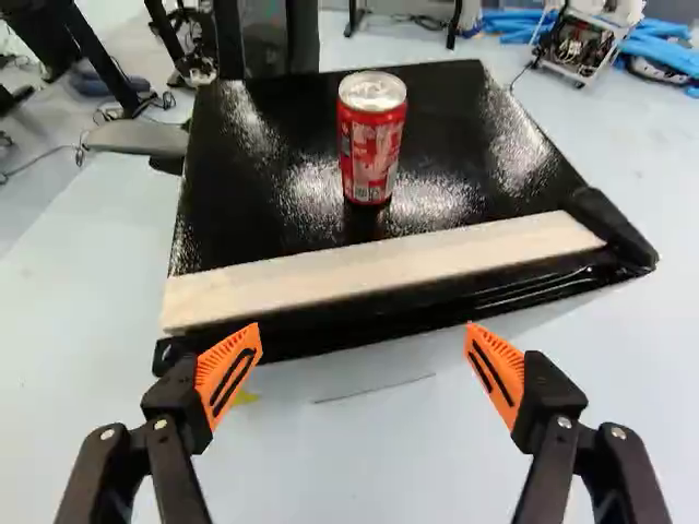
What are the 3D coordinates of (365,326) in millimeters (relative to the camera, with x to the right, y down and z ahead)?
(5, 49, 237)

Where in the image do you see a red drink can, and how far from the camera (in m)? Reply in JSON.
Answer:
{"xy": [371, 142], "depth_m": 0.216}

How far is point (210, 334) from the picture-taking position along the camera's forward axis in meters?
0.225

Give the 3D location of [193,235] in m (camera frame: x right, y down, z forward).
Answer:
(-0.169, -0.038, 0.264)

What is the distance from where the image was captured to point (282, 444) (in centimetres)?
83.6

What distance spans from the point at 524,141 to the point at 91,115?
2.577 metres

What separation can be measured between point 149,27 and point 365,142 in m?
3.637

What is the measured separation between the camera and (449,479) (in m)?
0.810

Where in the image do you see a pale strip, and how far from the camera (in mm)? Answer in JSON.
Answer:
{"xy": [371, 271], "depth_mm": 246}

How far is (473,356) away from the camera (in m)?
0.168

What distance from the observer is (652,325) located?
107.3cm

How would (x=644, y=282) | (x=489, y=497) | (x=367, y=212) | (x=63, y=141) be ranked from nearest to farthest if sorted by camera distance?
(x=367, y=212)
(x=489, y=497)
(x=644, y=282)
(x=63, y=141)

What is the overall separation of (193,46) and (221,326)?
2.653 meters

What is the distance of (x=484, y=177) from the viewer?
0.310 m

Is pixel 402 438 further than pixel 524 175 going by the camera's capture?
Yes

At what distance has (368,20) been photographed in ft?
8.108

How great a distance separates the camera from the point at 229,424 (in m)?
0.861

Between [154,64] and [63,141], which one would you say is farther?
[154,64]

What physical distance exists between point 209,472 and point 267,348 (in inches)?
34.75
